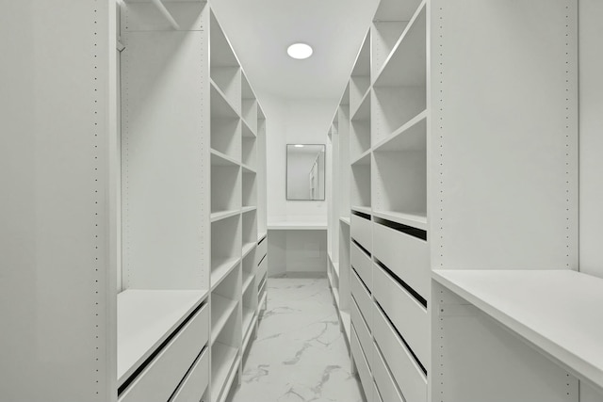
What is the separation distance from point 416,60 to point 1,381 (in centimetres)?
158

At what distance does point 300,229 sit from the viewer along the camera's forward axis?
423 centimetres

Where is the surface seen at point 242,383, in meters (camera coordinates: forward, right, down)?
(2.01, -0.38, 1.18)

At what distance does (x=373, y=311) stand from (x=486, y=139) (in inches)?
39.7

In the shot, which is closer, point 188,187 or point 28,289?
point 28,289

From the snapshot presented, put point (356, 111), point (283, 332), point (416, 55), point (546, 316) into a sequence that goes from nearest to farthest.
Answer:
1. point (546, 316)
2. point (416, 55)
3. point (356, 111)
4. point (283, 332)

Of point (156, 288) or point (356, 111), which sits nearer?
point (156, 288)

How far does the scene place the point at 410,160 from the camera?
1538 millimetres

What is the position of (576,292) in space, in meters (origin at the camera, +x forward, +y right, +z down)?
(0.68, 0.60, 0.20)

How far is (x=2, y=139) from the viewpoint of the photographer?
63 cm

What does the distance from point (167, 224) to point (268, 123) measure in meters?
3.47

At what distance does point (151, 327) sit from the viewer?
99 centimetres

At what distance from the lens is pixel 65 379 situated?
25.5 inches

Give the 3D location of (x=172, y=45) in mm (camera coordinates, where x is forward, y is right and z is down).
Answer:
(1332, -552, -668)

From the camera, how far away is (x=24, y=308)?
2.09 feet

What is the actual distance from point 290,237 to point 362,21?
118 inches

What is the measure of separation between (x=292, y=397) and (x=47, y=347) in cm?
155

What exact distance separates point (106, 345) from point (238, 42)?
3.09 meters

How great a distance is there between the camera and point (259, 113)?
3.15m

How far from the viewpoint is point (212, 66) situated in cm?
206

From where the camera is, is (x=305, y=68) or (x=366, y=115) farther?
(x=305, y=68)

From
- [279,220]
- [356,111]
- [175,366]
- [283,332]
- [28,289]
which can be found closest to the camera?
[28,289]

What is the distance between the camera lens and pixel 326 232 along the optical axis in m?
4.55
